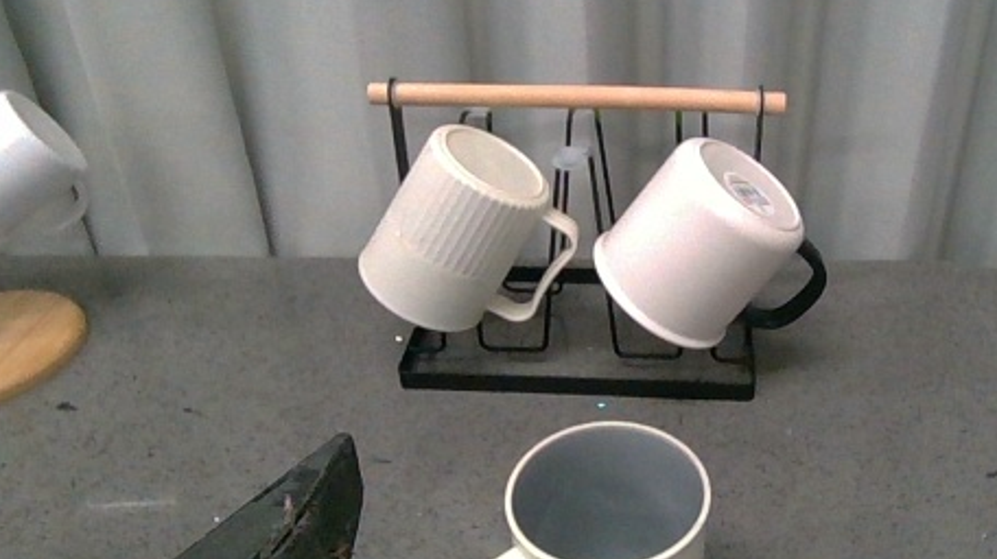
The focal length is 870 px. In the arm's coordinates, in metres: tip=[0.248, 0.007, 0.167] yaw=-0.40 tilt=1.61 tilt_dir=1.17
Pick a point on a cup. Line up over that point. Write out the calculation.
Cup: at (608, 501)
Going straight down, the gripper lands: below the picture
Gap right in the picture ≈ -0.024 m
Gap up in the picture ≈ 0.232 m
Picture right, in the arm's axes = (cos(yaw), sin(yaw)) = (cos(-0.40), sin(-0.40)) = (0.921, -0.389)
Picture up, in the arm's axes = (-sin(yaw), cos(yaw)) = (0.389, 0.921)
Move = gap right * picture right + gap up * picture up = -0.024 * (0.921, -0.389) + 0.232 * (0.389, 0.921) = (0.068, 0.223) m
Target = tip + move = (0.248, 0.007) + (0.068, 0.223) = (0.316, 0.230) m
Length of the move = sqrt(0.068^2 + 0.223^2) = 0.233 m
Lined up before moving (within 0.02 m)? 0.233 >= 0.02, so no
